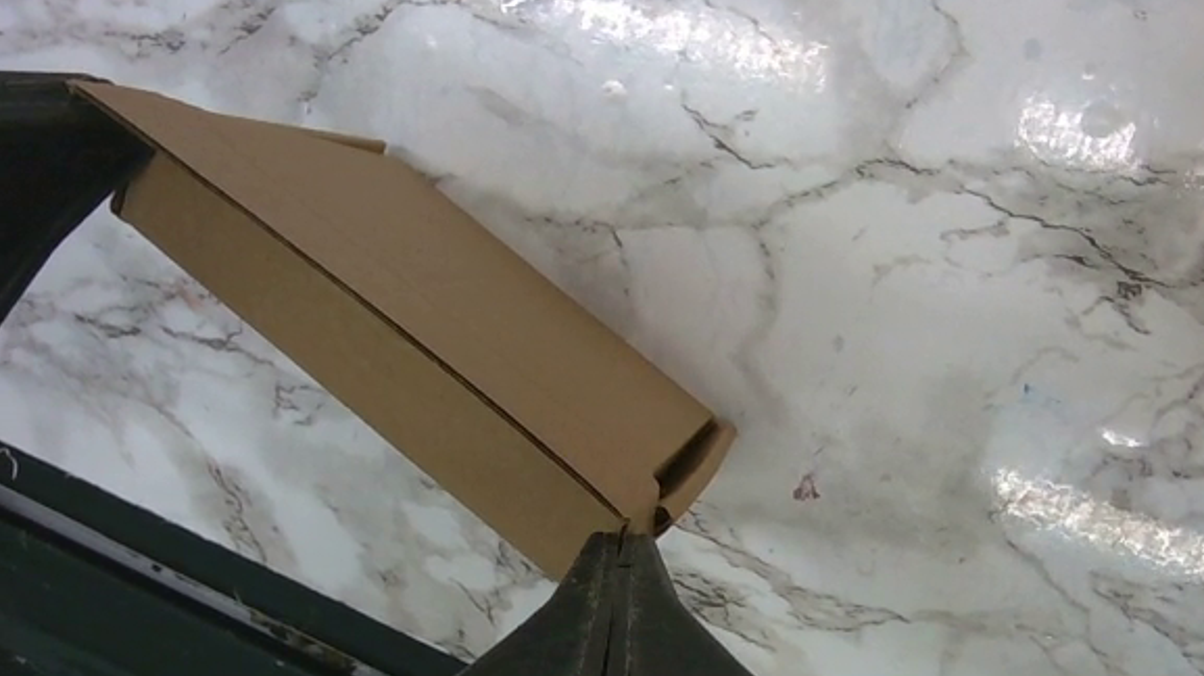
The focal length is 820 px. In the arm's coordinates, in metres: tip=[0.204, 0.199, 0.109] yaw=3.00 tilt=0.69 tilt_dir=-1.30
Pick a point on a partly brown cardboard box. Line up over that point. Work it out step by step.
Partly brown cardboard box: pixel (537, 418)
Where the gripper would land: (670, 504)
Error right in the picture ≈ -0.023 m
Error up in the picture ≈ 0.021 m
Picture right, in the arm's axes = (cos(yaw), sin(yaw)) = (cos(3.00), sin(3.00)) = (-0.990, 0.141)
Picture up, in the arm's axes = (-sin(yaw), cos(yaw)) = (-0.141, -0.990)
Move = error right × picture right + error up × picture up = -0.023 × (-0.990, 0.141) + 0.021 × (-0.141, -0.990) = (0.020, -0.024) m
New position = tip + move = (0.204, 0.199) + (0.020, -0.024) = (0.224, 0.175) m
Distance to move = √(0.020² + (-0.024)²) = 0.031 m
Lined up to begin with (within 0.02 m)? 0.031 ≥ 0.02, so no
